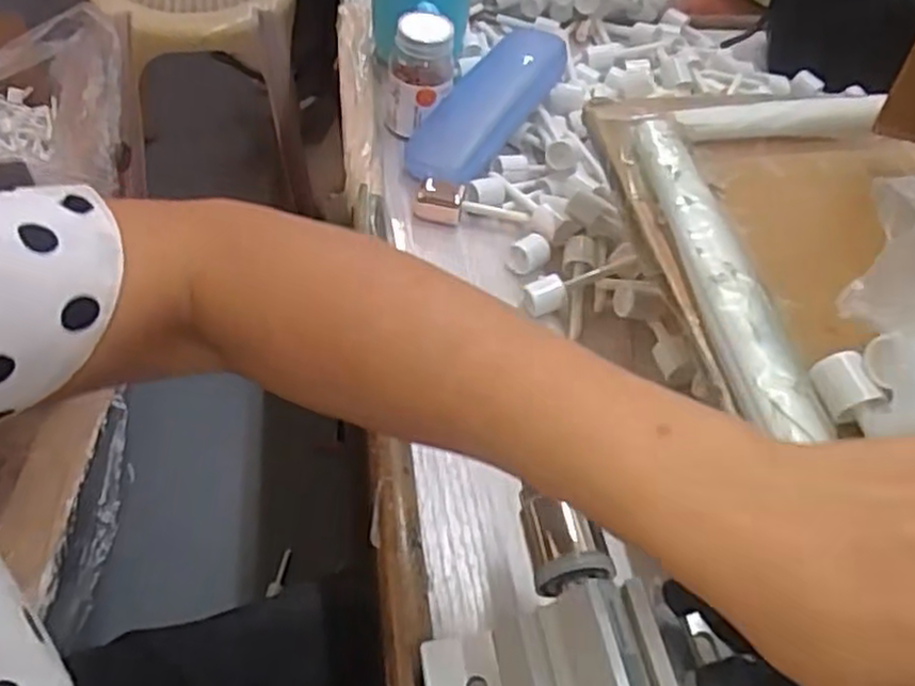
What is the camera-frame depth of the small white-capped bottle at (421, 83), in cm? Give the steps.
Edges: (434, 13), (405, 139)
Physical size across the line of sight: about 9.2 cm
Size in pixels = sqrt((434 - 405)^2 + (139 - 13)^2) = 129 px
Focal length: about 770 px
Depth = focal length * physical size / size in pixels = 770 * 9.2 / 129 = 54.9 cm
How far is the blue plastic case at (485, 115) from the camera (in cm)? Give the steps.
Edges: (545, 30), (424, 181)
Physical size across the line of sight: about 13.6 cm
Size in pixels = sqrt((545 - 424)^2 + (181 - 30)^2) = 193 px
Depth = focal length * physical size / size in pixels = 770 * 13.6 / 193 = 54.3 cm
